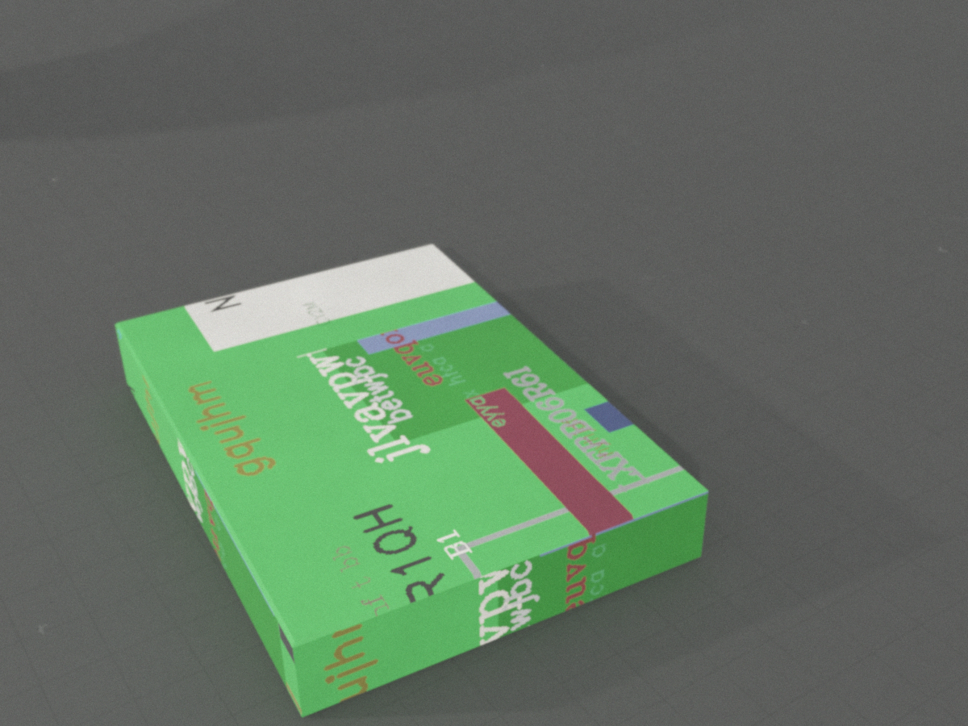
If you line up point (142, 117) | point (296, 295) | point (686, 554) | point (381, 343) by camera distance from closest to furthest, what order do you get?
point (686, 554)
point (381, 343)
point (296, 295)
point (142, 117)

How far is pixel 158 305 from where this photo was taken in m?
0.379

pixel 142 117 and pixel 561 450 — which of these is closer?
pixel 561 450

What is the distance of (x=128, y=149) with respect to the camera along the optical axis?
1.597ft

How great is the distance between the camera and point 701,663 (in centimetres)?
24.9

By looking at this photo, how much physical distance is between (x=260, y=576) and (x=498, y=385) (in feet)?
0.276

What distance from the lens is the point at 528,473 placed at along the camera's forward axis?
0.270 m

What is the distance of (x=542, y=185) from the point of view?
1.483 ft

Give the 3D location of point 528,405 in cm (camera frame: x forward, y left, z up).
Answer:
(29.3, -1.1, -1.0)

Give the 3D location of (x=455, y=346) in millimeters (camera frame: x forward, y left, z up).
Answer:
(316, 8, 4)

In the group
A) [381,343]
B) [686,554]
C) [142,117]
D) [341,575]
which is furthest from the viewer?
[142,117]

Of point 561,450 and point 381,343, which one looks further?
point 381,343

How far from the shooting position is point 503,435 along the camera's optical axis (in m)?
0.282

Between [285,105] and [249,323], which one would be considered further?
[285,105]

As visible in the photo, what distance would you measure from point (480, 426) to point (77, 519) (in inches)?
3.95

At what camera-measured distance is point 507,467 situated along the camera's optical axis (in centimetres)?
27.2

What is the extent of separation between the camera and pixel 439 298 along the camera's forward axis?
0.338m

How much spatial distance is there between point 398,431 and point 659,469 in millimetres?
62

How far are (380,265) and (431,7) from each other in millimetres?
338

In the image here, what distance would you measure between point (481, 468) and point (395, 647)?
4.9 centimetres

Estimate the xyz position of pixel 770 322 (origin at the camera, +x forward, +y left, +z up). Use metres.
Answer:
(0.365, -0.087, 0.012)

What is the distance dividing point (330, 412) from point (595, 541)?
76 mm

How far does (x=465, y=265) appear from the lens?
15.69 inches
